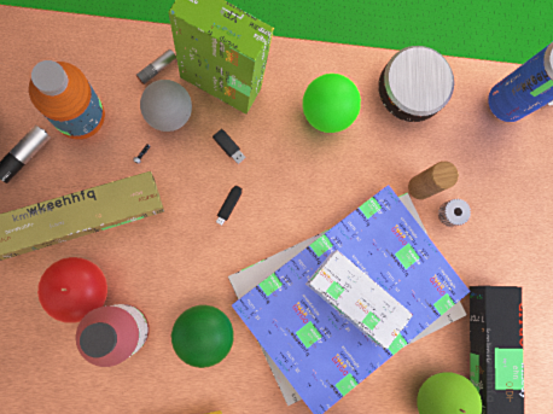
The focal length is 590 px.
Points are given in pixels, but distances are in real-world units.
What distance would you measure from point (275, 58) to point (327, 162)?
0.140 m

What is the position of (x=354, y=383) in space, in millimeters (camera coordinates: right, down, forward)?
(86, 195, 639)

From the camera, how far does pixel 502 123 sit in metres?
0.728

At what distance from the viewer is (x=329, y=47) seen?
719mm

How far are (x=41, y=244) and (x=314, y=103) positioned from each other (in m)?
0.331

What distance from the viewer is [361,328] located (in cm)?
62.4

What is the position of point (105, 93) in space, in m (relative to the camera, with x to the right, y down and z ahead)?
(-0.197, -0.131, 0.684)

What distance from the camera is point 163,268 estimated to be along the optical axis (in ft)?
2.172

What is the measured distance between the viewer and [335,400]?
634mm

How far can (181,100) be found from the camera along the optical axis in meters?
0.640

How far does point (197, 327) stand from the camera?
59.3 cm

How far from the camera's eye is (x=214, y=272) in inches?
26.26

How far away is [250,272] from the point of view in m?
0.655

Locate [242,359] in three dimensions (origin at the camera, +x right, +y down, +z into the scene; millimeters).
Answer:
(-39, 172, 656)
